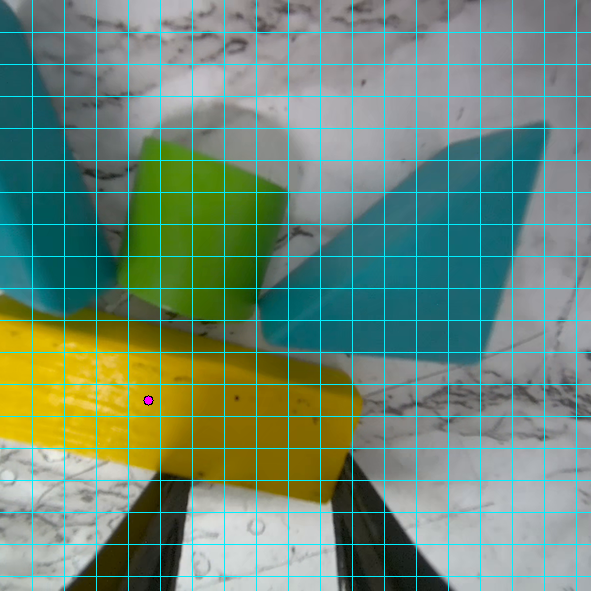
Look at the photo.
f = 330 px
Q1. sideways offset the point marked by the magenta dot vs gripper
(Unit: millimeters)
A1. Left 28 millimetres

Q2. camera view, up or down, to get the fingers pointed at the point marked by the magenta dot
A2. Up

